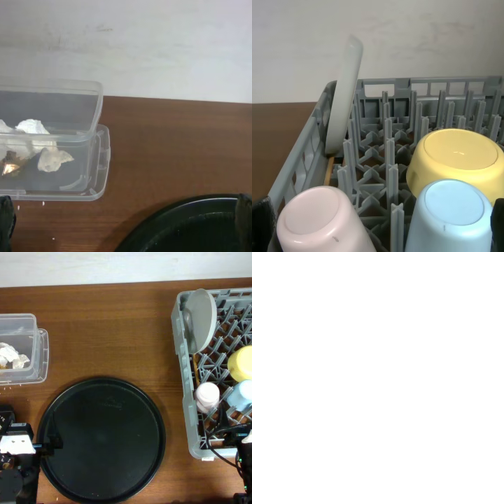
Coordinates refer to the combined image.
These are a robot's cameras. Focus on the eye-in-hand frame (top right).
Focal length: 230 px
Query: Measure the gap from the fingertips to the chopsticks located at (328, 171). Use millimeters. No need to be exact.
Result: Estimated at 264 mm.
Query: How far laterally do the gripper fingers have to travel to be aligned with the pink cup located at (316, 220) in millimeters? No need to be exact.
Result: Looks like 48 mm to the left.
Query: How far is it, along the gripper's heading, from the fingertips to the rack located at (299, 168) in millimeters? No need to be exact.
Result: 138 mm more.
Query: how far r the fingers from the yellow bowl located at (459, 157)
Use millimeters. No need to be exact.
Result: Looks like 171 mm.
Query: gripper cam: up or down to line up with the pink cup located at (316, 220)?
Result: Down, in the camera frame.
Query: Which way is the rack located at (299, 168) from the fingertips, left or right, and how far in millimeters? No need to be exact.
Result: Close to 92 mm to the left.
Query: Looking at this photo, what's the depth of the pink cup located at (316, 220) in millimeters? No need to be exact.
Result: Close to 166 mm.
